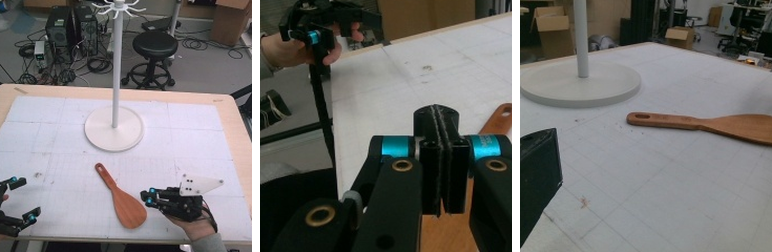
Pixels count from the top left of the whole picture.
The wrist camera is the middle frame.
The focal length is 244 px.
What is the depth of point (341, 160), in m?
0.263
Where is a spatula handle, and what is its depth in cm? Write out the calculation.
Pixel: (498, 117)
Edge pixels: (491, 114), (510, 127)
Size in pixels = √((510 − 491)² + (127 − 114)²) = 23 px
Actual size ≈ 2.6 cm
Depth = focal length × actual size / size in pixels = 244 × 2.6 / 23 = 27.6 cm
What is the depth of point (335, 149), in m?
0.282
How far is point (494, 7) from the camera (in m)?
2.014
